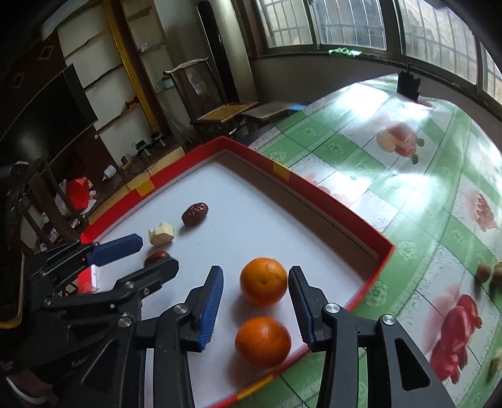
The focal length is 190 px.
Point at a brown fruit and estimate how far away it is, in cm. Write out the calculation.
Pixel: (196, 213)
Edges: (183, 222), (207, 205)
Apparent size = sqrt((207 - 183)^2 + (222 - 205)^2) = 29 px
Real size ≈ 3.0 cm
Distance = focal length * real size / apparent size = 190 * 3.0 / 29 = 19.7 cm
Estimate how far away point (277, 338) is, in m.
0.095
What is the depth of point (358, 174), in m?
0.212
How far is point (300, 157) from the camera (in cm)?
24.8
